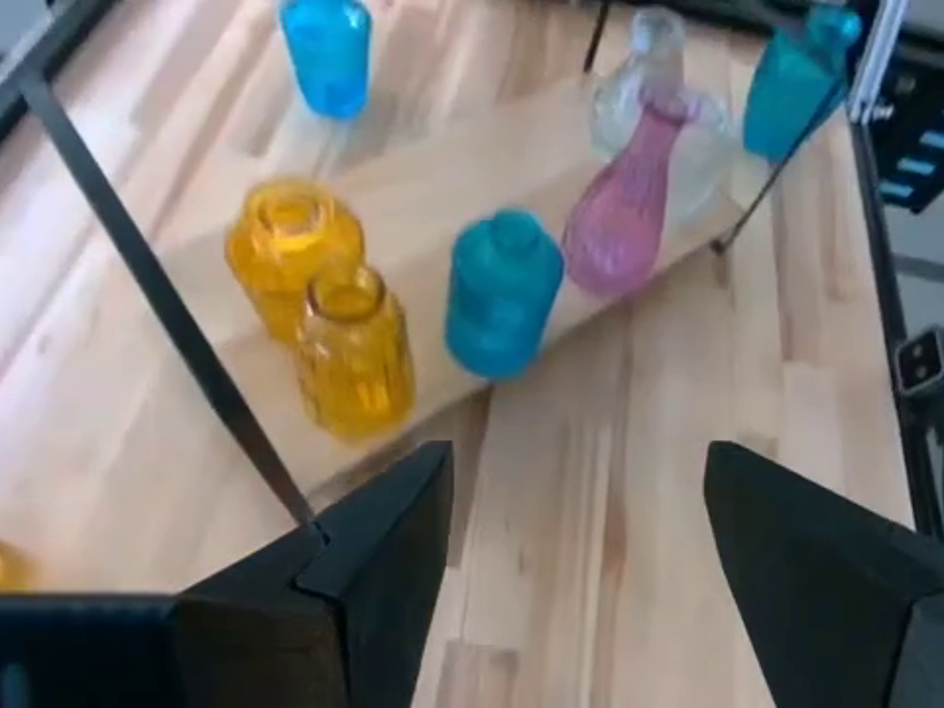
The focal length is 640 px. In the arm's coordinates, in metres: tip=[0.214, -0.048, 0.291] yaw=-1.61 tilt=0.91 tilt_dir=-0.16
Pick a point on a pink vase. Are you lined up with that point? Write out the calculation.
Pink vase: at (630, 187)
Spot straight below the gripper: (466, 664)
Gap right in the image ≈ 0.077 m
Gap up in the image ≈ 0.254 m
Image right, in the arm's axes = (cos(yaw), sin(yaw)) = (cos(-1.61), sin(-1.61)) = (-0.039, -0.999)
Image up, in the arm's axes = (-sin(yaw), cos(yaw)) = (0.999, -0.039)
Move = gap right × image right + gap up × image up = 0.077 × (-0.039, -0.999) + 0.254 × (0.999, -0.039) = (0.251, -0.087) m
Goal = tip + move = (0.214, -0.048) + (0.251, -0.087) = (0.465, -0.135) m
Length of the move = √(0.251² + (-0.087)²) = 0.266 m
Lined up (within 0.02 m)? 0.266 ≥ 0.02, so no
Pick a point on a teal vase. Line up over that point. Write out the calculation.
Teal vase: at (496, 292)
Spot straight below the gripper: (466, 664)
Gap right in the image ≈ -0.002 m
Gap up in the image ≈ 0.165 m
Image right, in the arm's axes = (cos(yaw), sin(yaw)) = (cos(-1.61), sin(-1.61)) = (-0.039, -0.999)
Image up, in the arm's axes = (-sin(yaw), cos(yaw)) = (0.999, -0.039)
Move = gap right × image right + gap up × image up = -0.002 × (-0.039, -0.999) + 0.165 × (0.999, -0.039) = (0.165, -0.004) m
Goal = tip + move = (0.214, -0.048) + (0.165, -0.004) = (0.379, -0.052) m
Length of the move = √(0.165² + (-0.004)²) = 0.165 m
Lined up before moving (within 0.02 m)? 0.165 ≥ 0.02, so no
